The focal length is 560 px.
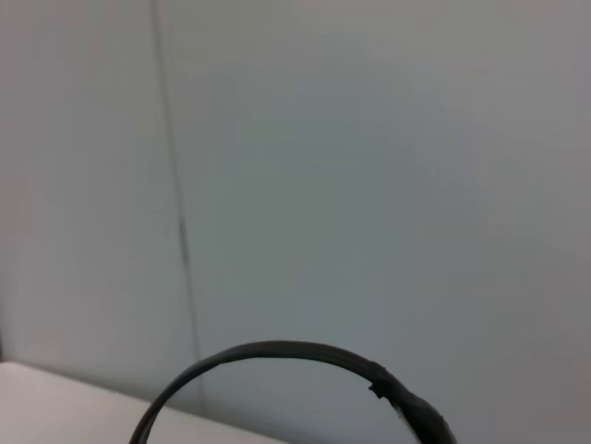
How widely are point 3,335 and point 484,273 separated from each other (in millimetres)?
681

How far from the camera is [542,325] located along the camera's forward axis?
0.371 meters

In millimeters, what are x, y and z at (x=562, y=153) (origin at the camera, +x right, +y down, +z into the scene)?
(160, -43, 347)

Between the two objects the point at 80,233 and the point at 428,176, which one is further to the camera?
the point at 80,233

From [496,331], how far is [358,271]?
0.111 metres

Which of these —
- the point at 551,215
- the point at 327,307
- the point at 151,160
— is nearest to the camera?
the point at 551,215

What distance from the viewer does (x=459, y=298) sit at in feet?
1.315

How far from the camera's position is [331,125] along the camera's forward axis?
1.432ft

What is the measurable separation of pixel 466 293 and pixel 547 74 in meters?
0.153

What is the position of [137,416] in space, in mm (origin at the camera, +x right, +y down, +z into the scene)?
(-169, 199, 580)

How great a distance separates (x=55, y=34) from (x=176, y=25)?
18.2 cm

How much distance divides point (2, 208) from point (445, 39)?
607 mm

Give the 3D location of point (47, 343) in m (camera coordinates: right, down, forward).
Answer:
(-0.326, 0.154, 0.725)

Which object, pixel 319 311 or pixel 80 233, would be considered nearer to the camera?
pixel 319 311

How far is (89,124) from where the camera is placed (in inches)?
23.78

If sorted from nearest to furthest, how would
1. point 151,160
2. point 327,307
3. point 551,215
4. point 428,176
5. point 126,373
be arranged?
point 551,215, point 428,176, point 327,307, point 151,160, point 126,373

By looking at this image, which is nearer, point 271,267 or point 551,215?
point 551,215

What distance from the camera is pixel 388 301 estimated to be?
0.434 metres

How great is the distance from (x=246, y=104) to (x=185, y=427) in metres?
0.313

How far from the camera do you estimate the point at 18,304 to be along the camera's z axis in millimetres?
748

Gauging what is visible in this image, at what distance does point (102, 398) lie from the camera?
635 mm

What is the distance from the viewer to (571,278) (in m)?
0.356

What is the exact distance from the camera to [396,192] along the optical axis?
0.415 meters
